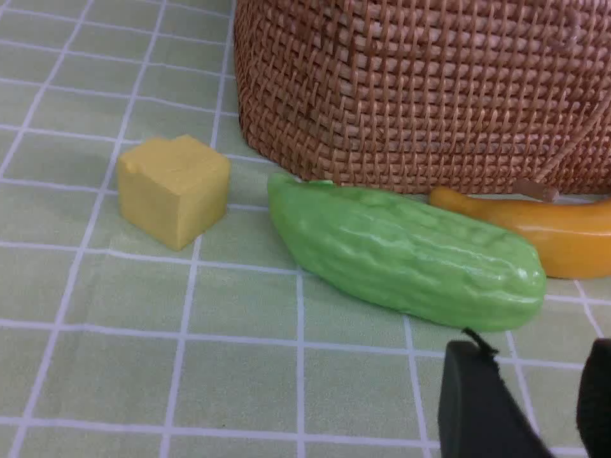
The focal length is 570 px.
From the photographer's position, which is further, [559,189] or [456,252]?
[559,189]

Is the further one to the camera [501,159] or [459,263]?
[501,159]

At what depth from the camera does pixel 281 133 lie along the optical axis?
0.297 metres

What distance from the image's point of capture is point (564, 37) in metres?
0.259

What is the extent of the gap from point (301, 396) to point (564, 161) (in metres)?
0.203

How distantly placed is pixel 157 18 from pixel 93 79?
0.282 ft

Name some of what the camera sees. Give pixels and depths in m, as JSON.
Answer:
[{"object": "bumpy green gourd", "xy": [411, 254], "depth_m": 0.231}]

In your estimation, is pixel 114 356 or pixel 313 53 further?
pixel 313 53

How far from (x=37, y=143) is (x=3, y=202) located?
0.044 metres

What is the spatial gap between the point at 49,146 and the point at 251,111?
0.103 m

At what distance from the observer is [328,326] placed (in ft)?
0.806

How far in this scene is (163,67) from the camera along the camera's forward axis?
358 mm

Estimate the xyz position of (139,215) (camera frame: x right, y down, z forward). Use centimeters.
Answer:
(-7.4, -0.6, 25.8)

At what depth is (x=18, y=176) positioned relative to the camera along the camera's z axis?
273mm

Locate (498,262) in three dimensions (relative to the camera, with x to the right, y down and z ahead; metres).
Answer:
(0.080, 0.014, 0.237)

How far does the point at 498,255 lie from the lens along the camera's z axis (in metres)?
0.239

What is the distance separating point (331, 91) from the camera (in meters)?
0.266

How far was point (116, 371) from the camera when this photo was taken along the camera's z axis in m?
0.215
